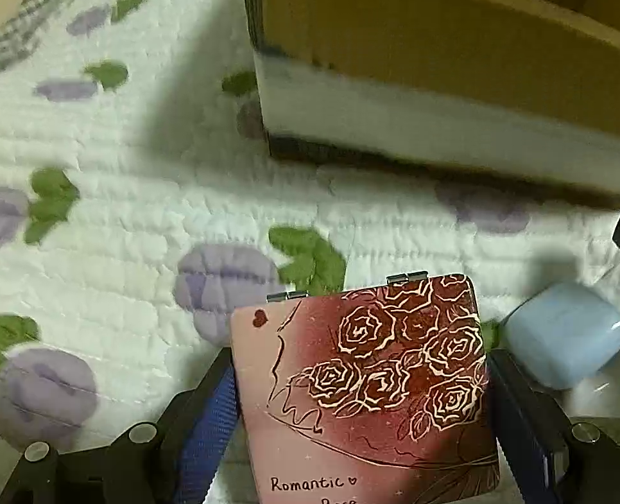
Prompt: What's the depth of the surface at 339,14 in this frame? No need to be exact. Don't use digits.
Response: One hundred ten millimetres

Prompt: I'd like the distance from the camera to the pale blue rounded case. No need to be exact. Don't use digits.
Response: One hundred thirty-two millimetres

Prompt: Which sits in front relative to the camera, the surface at 540,434 or the open cardboard box at 480,37?
Response: The surface at 540,434

Prompt: How far away does the surface at 179,230 sit from the point where this was shot? No need to be exact. Don't use digits.
Response: One hundred sixty-eight millimetres

